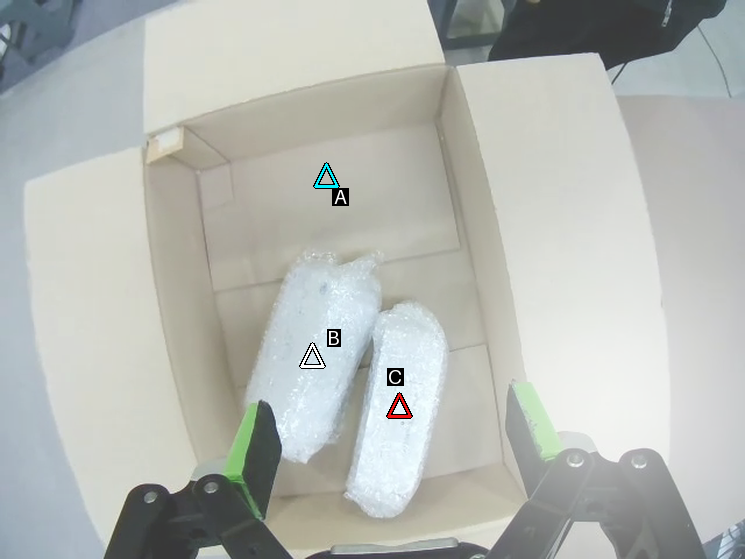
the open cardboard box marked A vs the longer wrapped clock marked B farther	the open cardboard box
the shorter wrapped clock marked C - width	2in
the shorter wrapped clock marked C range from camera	12in
